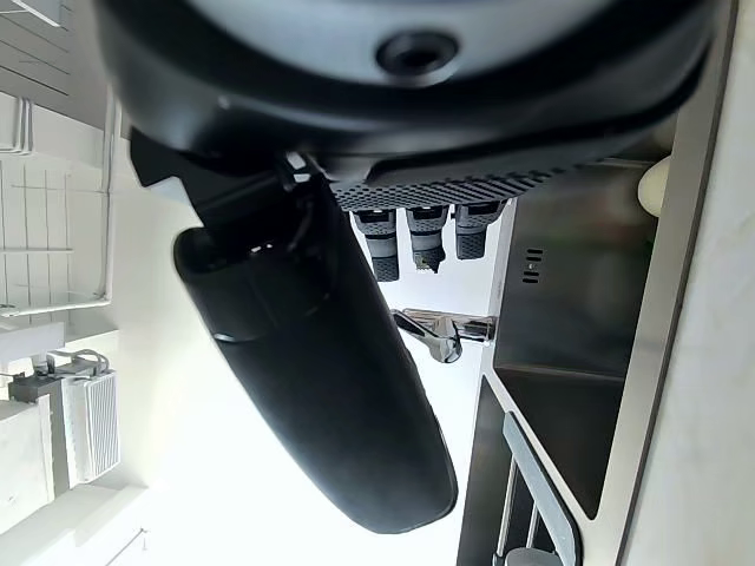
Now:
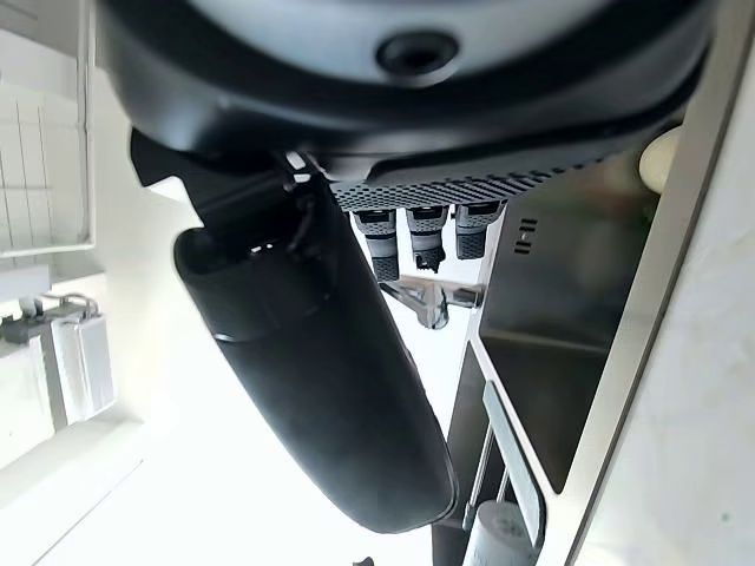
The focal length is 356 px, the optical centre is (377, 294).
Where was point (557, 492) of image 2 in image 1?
[591, 518]
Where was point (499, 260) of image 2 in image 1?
[508, 289]
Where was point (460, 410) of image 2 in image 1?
[479, 458]
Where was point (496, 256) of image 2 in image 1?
[505, 284]
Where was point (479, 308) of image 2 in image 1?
[491, 340]
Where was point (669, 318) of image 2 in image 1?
[685, 315]
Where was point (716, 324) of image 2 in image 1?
[732, 310]
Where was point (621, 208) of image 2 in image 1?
[622, 235]
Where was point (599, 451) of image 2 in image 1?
[632, 466]
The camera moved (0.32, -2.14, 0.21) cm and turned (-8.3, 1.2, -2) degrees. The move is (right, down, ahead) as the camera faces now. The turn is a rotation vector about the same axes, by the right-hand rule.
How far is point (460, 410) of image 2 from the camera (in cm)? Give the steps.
Match in image 1: (479, 458)
Lens distortion: small
Without the rotation = (479, 458) rotated by (8.3, -1.2, 2) degrees = (461, 401)
Parallax in y = 401 − 410 = -9 px, too small to triangulate
Depth ≈ 58.0 cm
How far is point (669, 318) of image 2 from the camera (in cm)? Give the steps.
Match in image 1: (685, 315)
Lens distortion: small
Without the rotation = (685, 315) rotated by (8.3, -1.2, 2) degrees = (672, 274)
Parallax in y = 274 − 318 = -44 px
Pixels from centre = 274 − 294 = -20 px
Depth = (focal length × move down − pixels from centre × move ahead) / parallax = (356 × (-2.14) − (-20) × 0.21) / (-44) = (-761.84 − (-4.2)) / (-44) = -757.64 / (-44) = 17.2 cm
